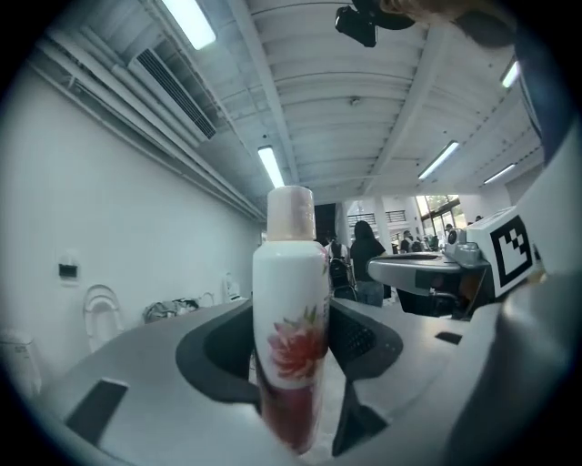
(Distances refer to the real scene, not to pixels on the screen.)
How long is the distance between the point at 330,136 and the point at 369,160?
1124 mm

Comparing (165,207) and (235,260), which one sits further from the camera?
(235,260)

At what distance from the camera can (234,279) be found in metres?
2.918

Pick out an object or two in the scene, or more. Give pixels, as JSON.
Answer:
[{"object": "upright bottle", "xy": [292, 337]}]

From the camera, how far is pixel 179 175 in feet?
5.717

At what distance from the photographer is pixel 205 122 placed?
122.9cm

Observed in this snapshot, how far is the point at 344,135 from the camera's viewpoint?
5.928 ft

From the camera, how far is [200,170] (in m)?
1.801

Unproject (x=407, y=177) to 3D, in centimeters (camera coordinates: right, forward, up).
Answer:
(313.3, 285.0, 141.6)

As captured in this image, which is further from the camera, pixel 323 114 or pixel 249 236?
pixel 249 236

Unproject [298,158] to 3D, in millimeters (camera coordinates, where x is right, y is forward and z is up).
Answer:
(162, 2323, 1297)

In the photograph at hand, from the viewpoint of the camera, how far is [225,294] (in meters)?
2.460

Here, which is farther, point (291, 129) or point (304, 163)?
point (304, 163)

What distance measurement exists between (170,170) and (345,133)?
2.699 m

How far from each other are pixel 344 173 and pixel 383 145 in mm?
1033

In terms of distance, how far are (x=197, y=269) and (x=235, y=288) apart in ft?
3.396

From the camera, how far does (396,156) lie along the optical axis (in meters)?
2.163

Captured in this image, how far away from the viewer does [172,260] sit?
60.01 inches
